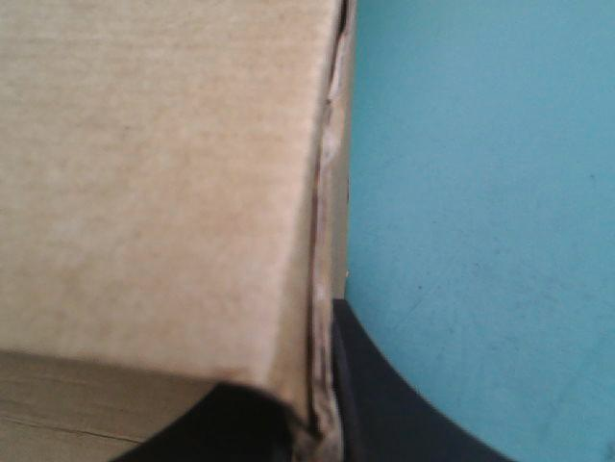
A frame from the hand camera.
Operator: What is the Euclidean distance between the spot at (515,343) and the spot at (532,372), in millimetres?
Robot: 16 millimetres.
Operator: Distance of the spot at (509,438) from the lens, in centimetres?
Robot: 24.2 centimetres.
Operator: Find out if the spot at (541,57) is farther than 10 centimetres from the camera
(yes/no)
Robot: Yes.
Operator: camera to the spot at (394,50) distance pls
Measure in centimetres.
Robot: 31.4 centimetres.
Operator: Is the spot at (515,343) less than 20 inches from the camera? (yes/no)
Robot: Yes.
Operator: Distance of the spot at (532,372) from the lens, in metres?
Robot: 0.248 metres.
